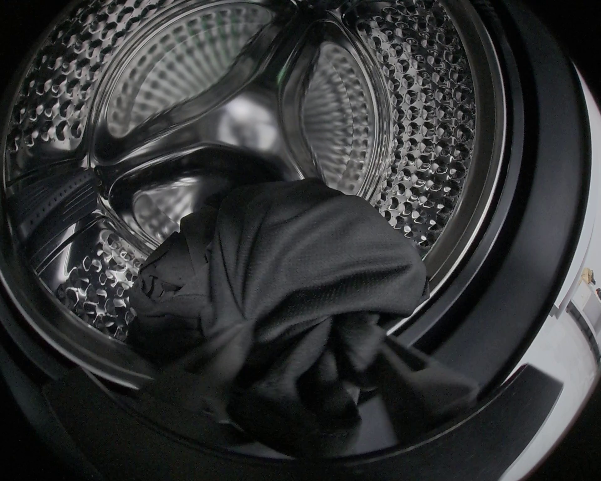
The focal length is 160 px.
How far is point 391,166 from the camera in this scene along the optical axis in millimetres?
262

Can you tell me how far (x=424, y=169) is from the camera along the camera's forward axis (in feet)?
0.669

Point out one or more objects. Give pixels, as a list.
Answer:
- dark garment [301, 263]

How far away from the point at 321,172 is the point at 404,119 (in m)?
0.178

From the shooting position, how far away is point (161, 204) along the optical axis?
0.194 metres

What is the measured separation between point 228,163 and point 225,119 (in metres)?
0.056

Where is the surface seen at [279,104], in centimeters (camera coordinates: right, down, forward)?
(-2.4, -17.0, 16.7)

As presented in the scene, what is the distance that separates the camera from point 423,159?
0.202 metres

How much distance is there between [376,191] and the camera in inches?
11.53

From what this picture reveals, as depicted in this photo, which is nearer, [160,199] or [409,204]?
[160,199]

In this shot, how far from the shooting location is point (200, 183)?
19.1 centimetres

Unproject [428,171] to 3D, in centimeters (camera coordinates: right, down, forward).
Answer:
(19.9, -10.5, 19.7)

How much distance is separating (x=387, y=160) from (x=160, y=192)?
38.2cm

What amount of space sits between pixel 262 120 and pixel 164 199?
178 mm

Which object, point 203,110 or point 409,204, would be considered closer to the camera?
point 203,110

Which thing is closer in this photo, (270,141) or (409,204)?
(270,141)

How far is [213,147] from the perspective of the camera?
17.1cm

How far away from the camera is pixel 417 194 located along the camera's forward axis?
220 mm
